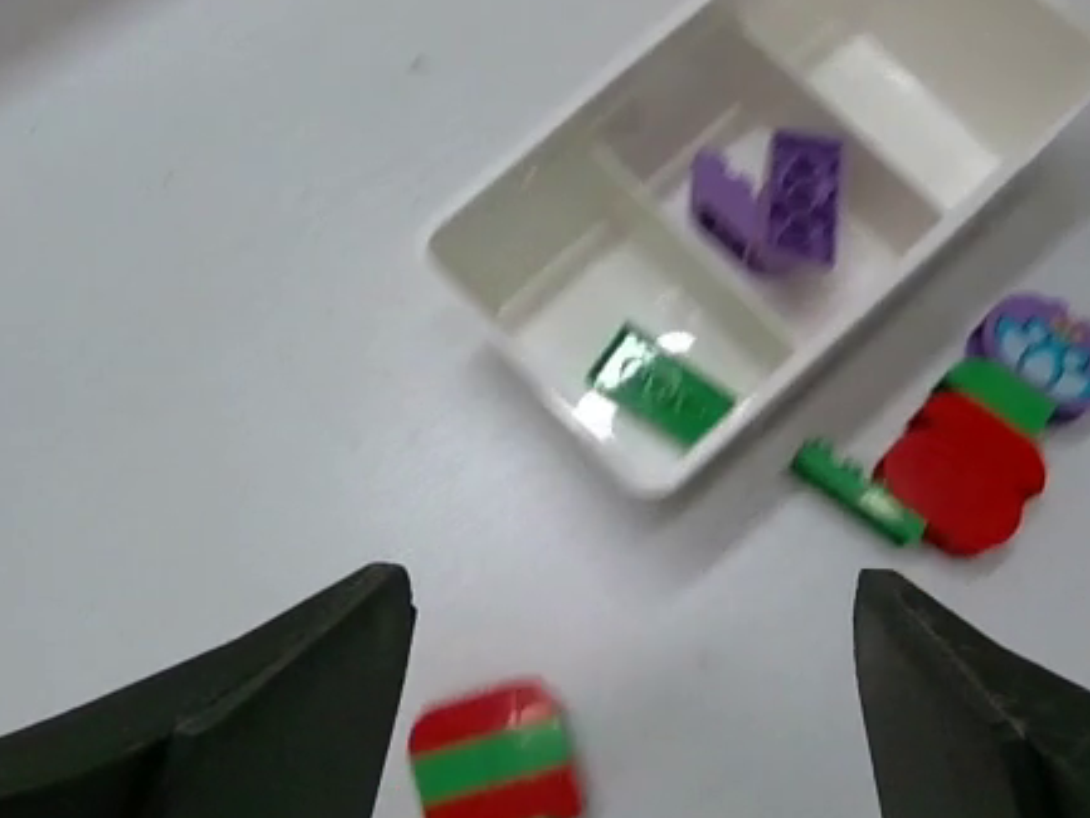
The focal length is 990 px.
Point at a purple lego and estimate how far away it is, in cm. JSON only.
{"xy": [801, 159], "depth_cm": 42.5}
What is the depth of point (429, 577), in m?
0.449
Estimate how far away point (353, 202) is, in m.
0.483
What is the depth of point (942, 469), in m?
0.423
